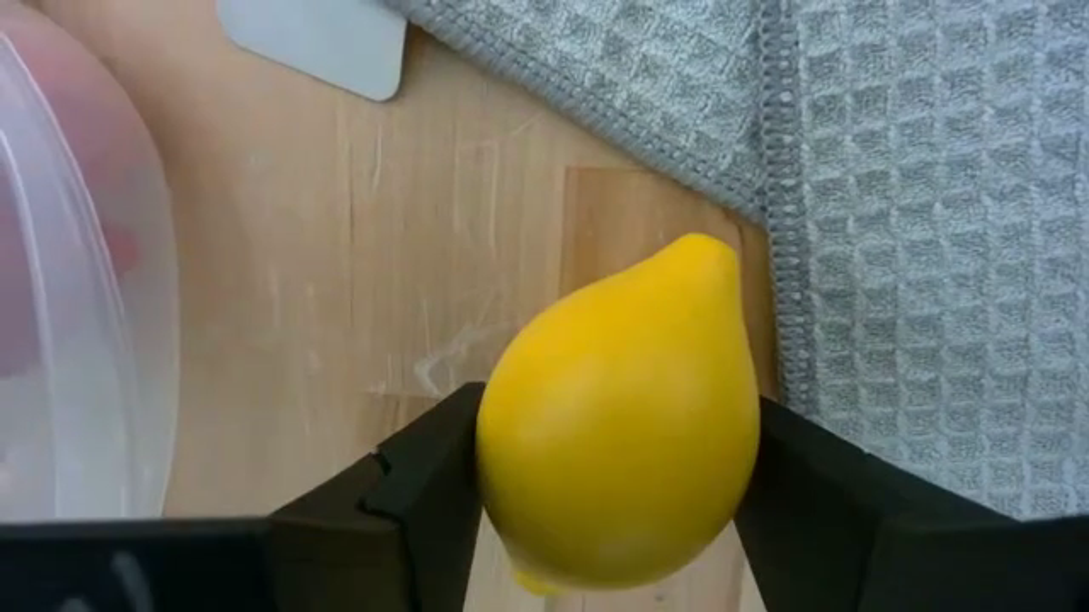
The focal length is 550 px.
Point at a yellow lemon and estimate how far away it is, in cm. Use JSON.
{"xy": [620, 417], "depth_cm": 7.5}
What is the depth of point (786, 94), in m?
0.093
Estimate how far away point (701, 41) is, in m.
0.094
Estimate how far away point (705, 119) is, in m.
0.097
